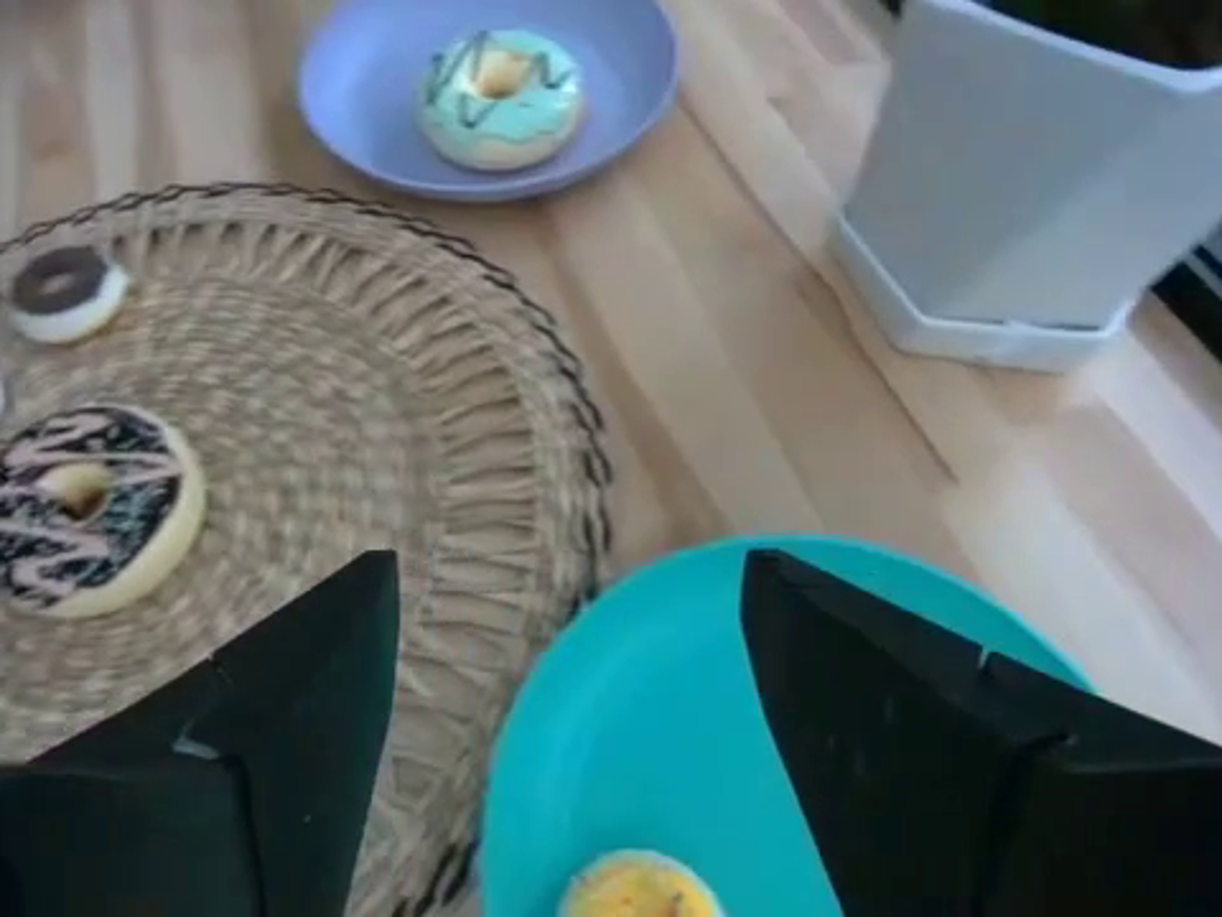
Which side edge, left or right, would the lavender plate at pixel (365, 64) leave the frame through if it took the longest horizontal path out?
right

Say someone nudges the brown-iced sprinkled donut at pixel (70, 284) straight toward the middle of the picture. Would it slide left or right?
right

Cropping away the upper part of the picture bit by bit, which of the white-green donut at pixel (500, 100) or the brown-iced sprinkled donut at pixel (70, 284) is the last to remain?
the brown-iced sprinkled donut

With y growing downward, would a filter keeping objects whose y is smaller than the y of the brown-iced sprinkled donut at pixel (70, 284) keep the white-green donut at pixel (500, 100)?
yes

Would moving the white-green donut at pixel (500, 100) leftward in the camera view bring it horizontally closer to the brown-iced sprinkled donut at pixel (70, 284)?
yes

